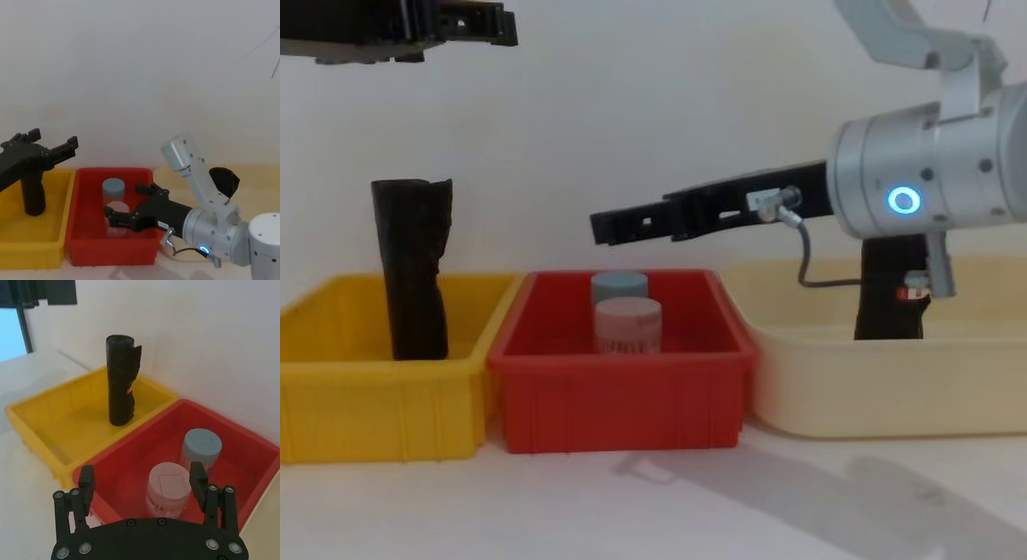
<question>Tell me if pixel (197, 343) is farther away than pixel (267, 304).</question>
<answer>yes</answer>
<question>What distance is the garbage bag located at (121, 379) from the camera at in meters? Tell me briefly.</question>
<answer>The distance from the camera to the garbage bag located at (121, 379) is 0.376 meters.</answer>
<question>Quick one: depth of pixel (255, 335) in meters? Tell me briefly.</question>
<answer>From the lens, pixel (255, 335) is about 0.324 meters away.</answer>
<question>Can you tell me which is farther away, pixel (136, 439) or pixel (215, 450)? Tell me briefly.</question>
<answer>Looking at pixel (136, 439) and pixel (215, 450), the one further back is pixel (136, 439).</answer>
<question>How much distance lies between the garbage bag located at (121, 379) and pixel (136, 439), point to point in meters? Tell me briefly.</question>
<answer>The garbage bag located at (121, 379) and pixel (136, 439) sit about 0.102 meters from each other.</answer>
